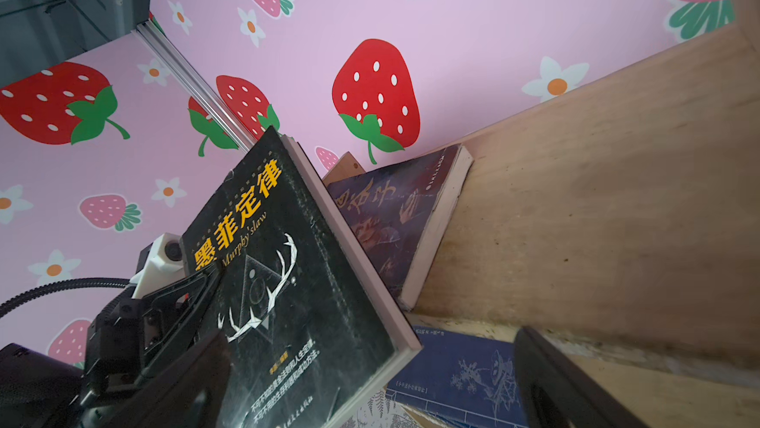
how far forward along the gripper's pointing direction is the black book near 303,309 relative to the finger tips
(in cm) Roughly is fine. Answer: 6 centimetres
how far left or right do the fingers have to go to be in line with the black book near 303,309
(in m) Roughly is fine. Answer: left by 0.04 metres
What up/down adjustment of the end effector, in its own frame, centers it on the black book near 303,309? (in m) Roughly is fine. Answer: down by 0.05 metres
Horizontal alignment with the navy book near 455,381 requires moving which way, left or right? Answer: right
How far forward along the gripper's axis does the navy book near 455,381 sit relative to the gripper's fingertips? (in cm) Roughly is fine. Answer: 13 centimetres
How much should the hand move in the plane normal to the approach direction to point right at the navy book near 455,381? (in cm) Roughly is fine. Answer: right by 9 centimetres, down by 24 centimetres
